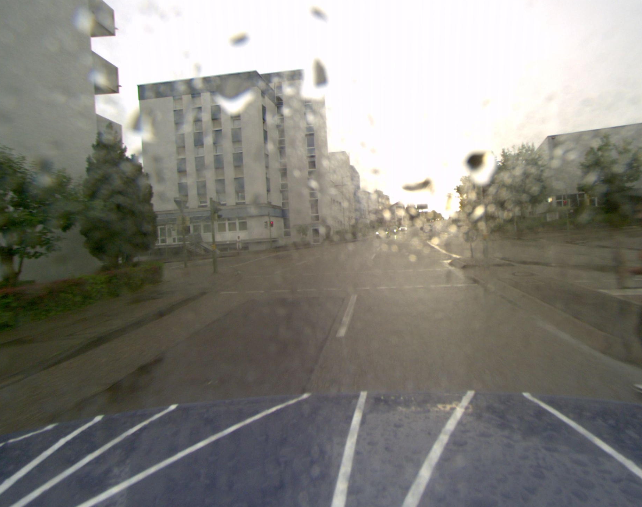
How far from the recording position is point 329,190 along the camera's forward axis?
43457 millimetres

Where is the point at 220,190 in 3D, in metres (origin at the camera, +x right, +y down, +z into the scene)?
(-10.85, -7.13, 36.91)

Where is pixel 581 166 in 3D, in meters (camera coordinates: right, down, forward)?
(27.37, -9.06, 29.11)

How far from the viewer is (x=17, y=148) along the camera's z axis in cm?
1106

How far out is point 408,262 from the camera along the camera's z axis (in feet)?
48.6

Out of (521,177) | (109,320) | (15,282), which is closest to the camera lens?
(109,320)

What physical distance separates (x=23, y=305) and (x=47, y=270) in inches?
256

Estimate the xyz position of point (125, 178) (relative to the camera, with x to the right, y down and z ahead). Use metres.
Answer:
(-6.05, -2.42, 10.89)

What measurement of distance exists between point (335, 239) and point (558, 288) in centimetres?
3239

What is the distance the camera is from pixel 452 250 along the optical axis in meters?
19.8

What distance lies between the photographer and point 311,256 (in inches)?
819

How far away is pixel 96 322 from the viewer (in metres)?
6.98

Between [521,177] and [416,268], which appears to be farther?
[521,177]

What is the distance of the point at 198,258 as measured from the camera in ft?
106

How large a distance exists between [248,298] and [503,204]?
39.7 metres

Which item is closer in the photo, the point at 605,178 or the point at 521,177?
the point at 605,178

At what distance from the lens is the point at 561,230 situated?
97.2 ft

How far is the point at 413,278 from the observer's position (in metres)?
10.2

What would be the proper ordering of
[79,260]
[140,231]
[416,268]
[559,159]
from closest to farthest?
[140,231], [416,268], [79,260], [559,159]

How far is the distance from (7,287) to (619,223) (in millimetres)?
11954

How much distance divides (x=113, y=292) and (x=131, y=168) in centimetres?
426

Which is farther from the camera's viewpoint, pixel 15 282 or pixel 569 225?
pixel 569 225

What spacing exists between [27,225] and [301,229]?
28.0 metres
